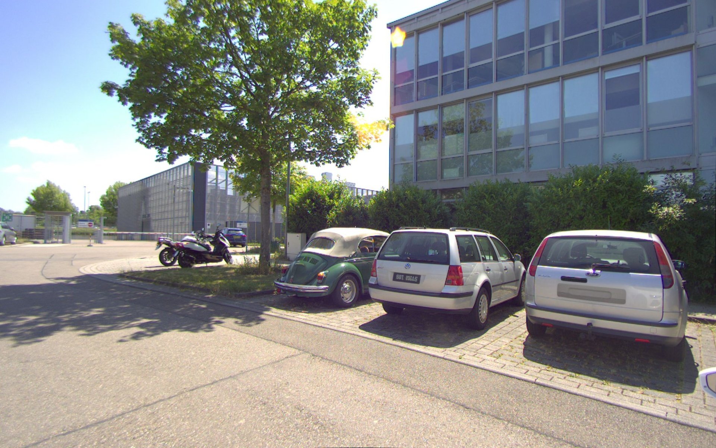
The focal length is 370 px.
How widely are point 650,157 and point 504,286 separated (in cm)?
883

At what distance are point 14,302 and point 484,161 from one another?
579 inches

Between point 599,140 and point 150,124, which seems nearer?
point 150,124

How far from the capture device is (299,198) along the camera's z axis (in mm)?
15066

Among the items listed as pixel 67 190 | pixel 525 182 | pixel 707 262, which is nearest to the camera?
pixel 707 262

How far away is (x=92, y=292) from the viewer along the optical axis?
7622 mm

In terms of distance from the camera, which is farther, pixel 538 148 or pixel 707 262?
pixel 538 148

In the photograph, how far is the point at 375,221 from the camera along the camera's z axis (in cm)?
1327

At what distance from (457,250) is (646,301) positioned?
2.13m

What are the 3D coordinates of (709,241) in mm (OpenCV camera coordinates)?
(7196, 290, 7573)

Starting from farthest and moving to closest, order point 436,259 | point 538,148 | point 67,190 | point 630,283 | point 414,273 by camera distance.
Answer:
point 67,190, point 538,148, point 414,273, point 436,259, point 630,283

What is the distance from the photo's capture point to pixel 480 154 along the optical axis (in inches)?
600

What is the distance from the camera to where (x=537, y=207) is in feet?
33.5

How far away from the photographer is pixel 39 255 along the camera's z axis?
50.3 feet

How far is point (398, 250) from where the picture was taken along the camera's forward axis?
18.0 ft

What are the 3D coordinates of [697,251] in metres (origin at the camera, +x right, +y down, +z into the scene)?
(7.05, 0.49, 7.69)

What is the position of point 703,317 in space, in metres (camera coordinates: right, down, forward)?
(5.95, 1.51, 6.38)

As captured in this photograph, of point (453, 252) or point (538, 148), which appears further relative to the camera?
point (538, 148)

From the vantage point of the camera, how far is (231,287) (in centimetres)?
755

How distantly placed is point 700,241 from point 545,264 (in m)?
5.83

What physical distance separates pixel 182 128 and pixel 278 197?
11115 mm

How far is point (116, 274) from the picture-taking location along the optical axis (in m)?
9.88

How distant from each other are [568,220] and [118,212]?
73.3m
